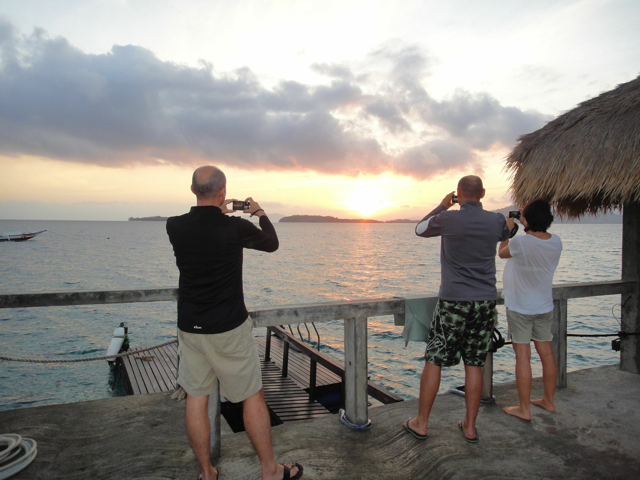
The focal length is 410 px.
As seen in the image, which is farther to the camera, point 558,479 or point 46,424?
point 46,424

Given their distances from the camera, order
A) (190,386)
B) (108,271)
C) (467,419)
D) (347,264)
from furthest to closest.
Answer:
(347,264) > (108,271) > (467,419) > (190,386)

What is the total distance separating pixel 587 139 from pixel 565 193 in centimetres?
61

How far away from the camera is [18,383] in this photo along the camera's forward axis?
12266 millimetres

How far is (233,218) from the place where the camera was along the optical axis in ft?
8.32

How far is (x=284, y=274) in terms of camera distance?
38.9 m

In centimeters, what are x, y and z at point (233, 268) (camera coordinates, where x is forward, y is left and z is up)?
(252, 54, -17)

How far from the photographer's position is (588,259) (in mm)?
49438

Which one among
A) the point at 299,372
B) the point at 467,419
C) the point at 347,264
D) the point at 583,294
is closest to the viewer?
the point at 467,419

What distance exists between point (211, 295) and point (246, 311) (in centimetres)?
35

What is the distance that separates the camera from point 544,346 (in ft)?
12.0

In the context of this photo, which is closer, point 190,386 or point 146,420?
point 190,386

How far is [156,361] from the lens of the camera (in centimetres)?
931

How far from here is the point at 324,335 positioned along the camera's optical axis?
16875 mm

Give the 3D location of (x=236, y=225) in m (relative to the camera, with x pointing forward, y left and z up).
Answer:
(2.48, 0.51, 0.09)

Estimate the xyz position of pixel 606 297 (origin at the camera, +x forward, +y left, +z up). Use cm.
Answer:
(2550, -1795, -360)

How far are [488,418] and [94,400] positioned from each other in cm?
358

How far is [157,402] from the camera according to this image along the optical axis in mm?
3766

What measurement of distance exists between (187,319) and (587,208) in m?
5.40

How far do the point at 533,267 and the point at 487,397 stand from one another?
1.38 metres

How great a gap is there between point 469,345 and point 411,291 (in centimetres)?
2634

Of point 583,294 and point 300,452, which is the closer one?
point 300,452

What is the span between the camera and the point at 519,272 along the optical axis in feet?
11.8
